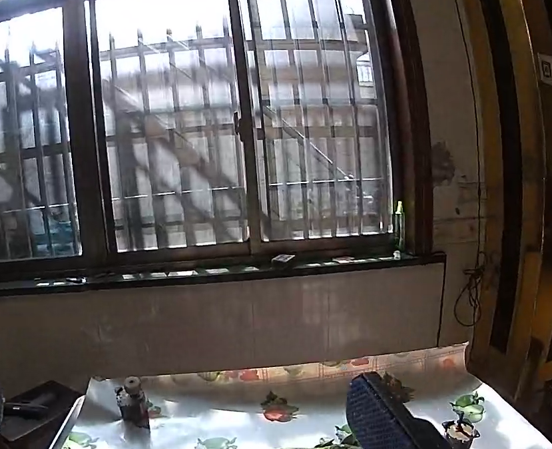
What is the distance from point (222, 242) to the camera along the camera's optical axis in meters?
1.572

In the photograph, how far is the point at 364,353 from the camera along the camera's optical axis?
1.562 m

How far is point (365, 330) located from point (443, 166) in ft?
2.331

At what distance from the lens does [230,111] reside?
1.497 meters

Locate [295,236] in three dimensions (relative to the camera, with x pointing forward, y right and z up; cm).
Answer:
(159.0, 7.5, -4.4)

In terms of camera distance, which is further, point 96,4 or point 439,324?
point 439,324

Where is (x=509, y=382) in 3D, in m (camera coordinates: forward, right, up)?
(1.431, 1.023, -0.613)

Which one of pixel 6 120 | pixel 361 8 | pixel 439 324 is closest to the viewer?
pixel 6 120

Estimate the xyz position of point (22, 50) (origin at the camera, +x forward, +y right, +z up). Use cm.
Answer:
(131.0, -96.6, 73.3)

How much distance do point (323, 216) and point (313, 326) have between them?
0.419m

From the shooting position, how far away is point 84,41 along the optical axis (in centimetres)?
134.5

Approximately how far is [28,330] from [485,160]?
1955 mm

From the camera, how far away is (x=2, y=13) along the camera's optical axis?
124.3 centimetres

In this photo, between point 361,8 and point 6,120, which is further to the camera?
point 361,8

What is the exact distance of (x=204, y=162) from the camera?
1512mm

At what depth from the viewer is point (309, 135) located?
1.545m

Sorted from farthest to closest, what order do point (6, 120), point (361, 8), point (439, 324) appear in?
point (439, 324), point (361, 8), point (6, 120)

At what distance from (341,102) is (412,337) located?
975mm

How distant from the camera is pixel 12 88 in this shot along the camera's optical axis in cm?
132.4

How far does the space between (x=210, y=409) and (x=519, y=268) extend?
1.302 m

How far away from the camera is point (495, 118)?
1.469 metres

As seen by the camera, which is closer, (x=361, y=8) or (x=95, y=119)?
(x=95, y=119)

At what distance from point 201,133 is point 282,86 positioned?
0.359 meters
